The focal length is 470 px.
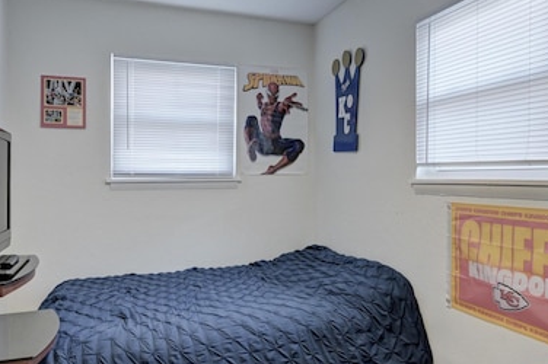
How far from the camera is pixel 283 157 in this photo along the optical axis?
3768mm

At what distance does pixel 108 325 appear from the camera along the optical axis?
2189mm

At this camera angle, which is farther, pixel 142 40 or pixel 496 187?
pixel 142 40

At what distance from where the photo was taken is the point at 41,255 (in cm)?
321

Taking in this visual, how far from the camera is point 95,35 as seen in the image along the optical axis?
3.34 m

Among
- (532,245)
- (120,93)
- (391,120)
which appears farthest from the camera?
(120,93)

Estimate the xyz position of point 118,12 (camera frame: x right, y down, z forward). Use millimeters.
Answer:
(-1099, -1206, 3383)

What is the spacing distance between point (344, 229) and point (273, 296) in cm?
95

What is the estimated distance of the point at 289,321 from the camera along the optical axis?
2282mm

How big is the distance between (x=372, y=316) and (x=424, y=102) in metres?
1.16

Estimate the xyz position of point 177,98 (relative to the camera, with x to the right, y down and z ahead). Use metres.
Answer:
(-0.72, -0.63, 3.54)

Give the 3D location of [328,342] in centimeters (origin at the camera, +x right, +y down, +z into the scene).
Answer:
(27, 79, 228)

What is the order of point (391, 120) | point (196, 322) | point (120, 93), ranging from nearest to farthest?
point (196, 322) → point (391, 120) → point (120, 93)

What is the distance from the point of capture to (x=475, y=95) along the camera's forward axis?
2165mm

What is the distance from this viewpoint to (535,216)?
1817 millimetres

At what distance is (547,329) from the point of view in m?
1.76

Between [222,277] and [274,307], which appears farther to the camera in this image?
[222,277]

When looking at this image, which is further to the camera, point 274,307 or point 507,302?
point 274,307

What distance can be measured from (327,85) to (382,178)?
107 centimetres

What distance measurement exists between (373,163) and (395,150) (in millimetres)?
252

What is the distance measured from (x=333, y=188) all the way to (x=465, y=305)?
1524 millimetres

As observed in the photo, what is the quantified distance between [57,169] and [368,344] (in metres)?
2.33

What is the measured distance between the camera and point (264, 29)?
3.74 meters
